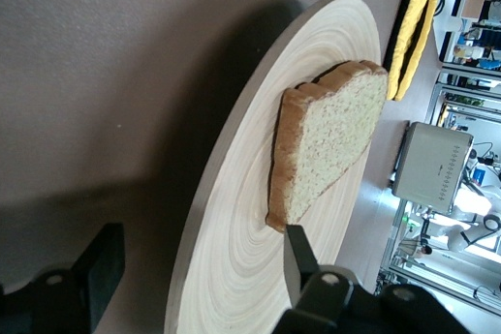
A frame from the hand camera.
From the tips of the fingers, how far forward along the approach axis is the bread in meters? Digits only.
0.113
up or down in the cam view to aim at the bread
up
Relative to the TCP, is the bread off to the right? Yes or no?
yes
